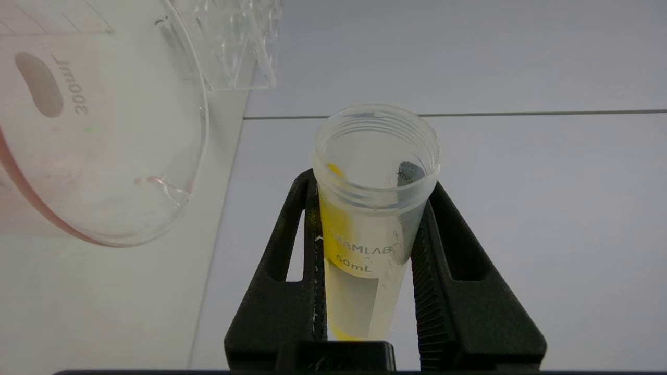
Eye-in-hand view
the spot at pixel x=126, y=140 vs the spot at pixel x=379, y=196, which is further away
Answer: The spot at pixel x=126, y=140.
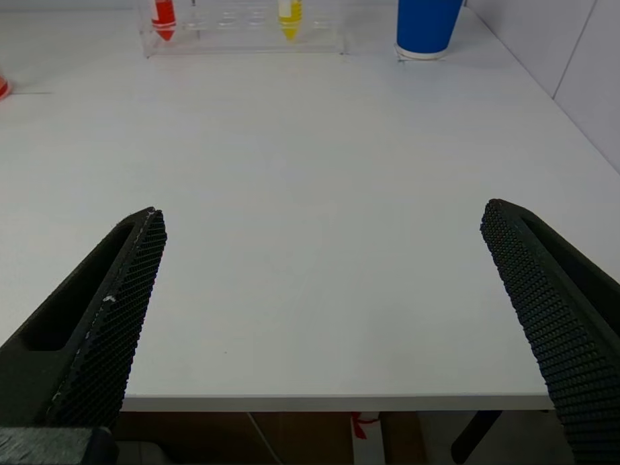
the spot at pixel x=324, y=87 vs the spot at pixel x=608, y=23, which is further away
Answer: The spot at pixel x=324, y=87.
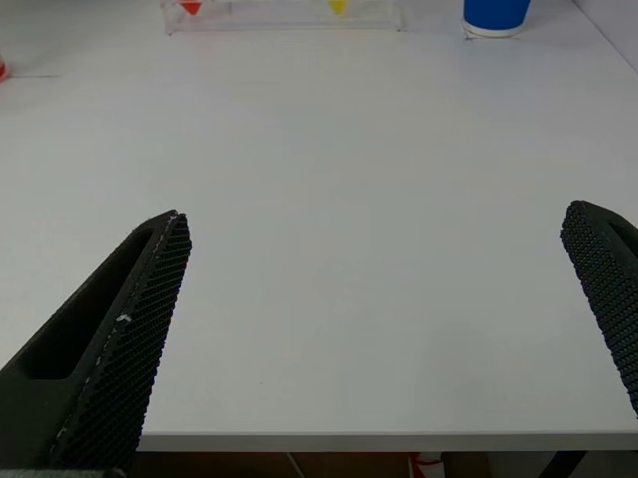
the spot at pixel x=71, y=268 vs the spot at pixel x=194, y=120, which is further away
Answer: The spot at pixel x=194, y=120.
